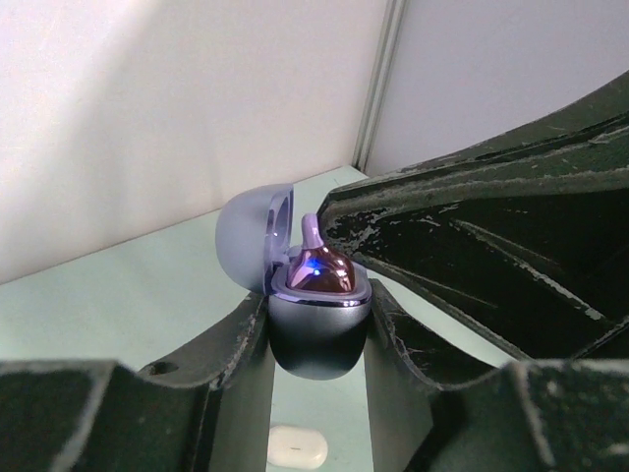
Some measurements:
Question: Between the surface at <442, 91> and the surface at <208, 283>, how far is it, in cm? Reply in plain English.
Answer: Between the surface at <208, 283> and the surface at <442, 91>, the distance is 57.0 cm.

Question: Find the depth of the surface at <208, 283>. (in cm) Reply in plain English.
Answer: In this image, the depth of the surface at <208, 283> is roughly 62.1 cm.

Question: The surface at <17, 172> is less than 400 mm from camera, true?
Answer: no

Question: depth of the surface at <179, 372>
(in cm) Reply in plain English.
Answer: The surface at <179, 372> sits 7.3 cm from the camera.

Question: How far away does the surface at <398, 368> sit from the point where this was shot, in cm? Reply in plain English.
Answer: In this image, the depth of the surface at <398, 368> is roughly 7.9 cm.

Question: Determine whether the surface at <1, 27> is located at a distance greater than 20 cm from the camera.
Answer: yes

